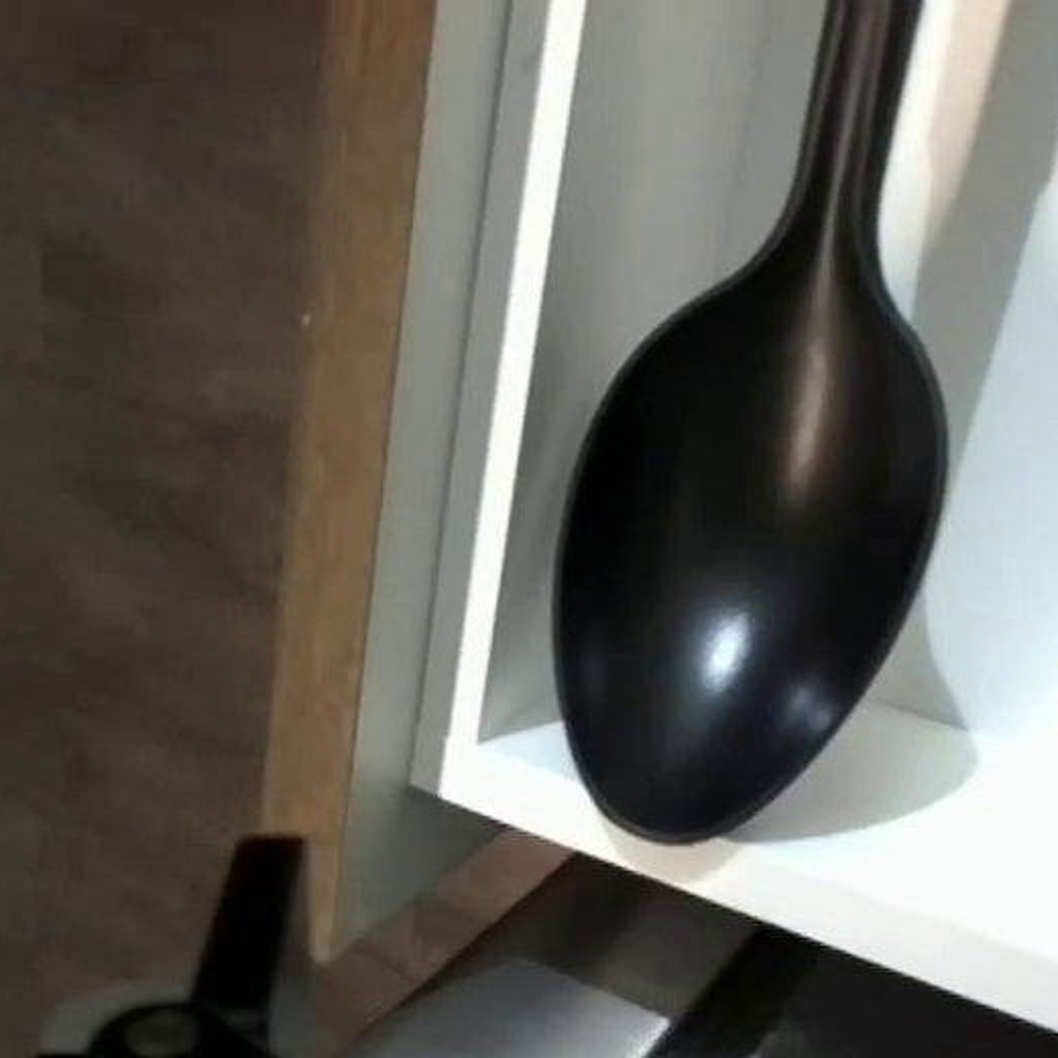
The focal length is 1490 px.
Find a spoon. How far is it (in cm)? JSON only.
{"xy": [749, 532], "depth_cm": 24.6}
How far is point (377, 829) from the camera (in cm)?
29.1
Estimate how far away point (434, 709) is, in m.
0.287
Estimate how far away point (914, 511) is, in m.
0.247
